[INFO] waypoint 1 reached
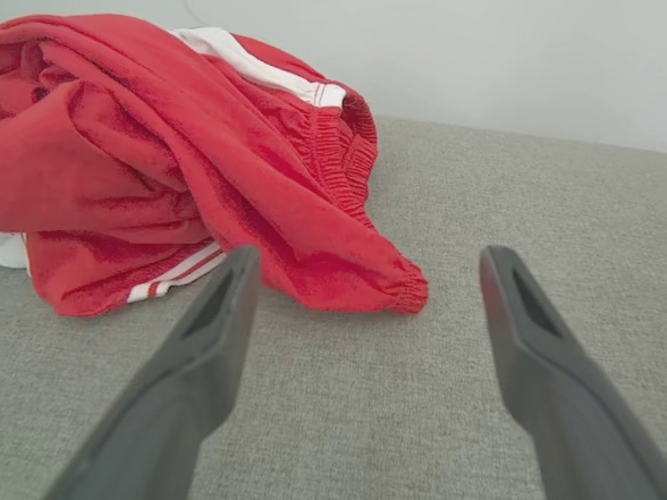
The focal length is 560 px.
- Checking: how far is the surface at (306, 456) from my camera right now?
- 20.5 centimetres
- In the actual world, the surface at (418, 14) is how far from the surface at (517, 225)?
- 30.5 centimetres
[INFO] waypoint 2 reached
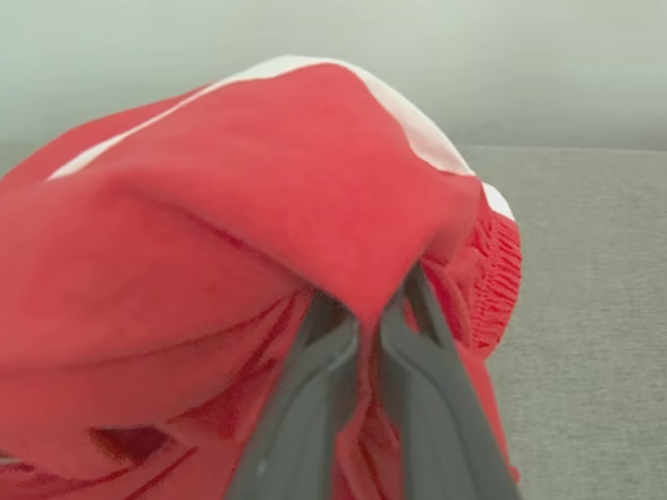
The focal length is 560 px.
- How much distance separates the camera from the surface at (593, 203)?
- 29.4 centimetres
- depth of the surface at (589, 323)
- 25.7 centimetres
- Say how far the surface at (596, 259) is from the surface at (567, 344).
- 5.2 centimetres
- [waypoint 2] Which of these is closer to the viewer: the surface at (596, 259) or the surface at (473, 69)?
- the surface at (596, 259)
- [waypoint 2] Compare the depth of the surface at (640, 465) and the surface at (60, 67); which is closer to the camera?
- the surface at (640, 465)
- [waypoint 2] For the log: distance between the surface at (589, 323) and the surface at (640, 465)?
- 6.2 centimetres
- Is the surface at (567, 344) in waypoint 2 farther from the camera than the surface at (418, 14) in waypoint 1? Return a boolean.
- false
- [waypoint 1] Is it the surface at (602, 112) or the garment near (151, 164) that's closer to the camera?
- the garment near (151, 164)
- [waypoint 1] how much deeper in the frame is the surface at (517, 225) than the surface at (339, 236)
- 7.9 centimetres
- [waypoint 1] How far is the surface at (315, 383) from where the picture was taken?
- 22.5 centimetres
